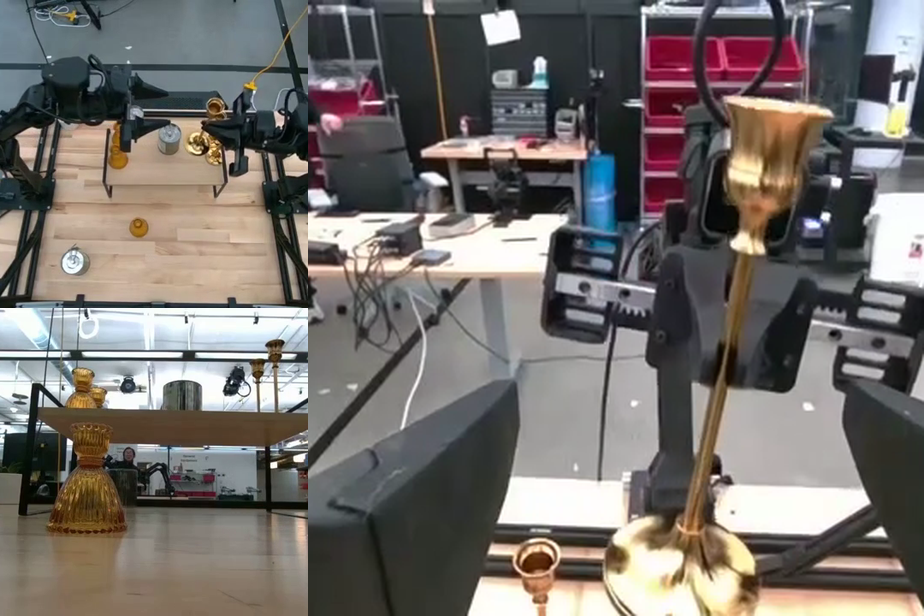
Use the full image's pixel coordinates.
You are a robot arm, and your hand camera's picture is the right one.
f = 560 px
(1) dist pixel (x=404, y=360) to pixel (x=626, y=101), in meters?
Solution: 3.36 metres
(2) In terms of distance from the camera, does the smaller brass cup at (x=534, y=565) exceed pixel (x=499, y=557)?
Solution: no
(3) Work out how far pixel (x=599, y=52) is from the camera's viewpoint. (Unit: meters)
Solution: 5.06 metres
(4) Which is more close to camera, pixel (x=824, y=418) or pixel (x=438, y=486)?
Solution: pixel (x=438, y=486)
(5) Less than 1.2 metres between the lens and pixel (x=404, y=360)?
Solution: no
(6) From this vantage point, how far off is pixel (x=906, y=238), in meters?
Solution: 3.69 metres
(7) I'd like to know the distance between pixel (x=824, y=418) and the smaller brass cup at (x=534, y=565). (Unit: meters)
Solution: 2.40 metres
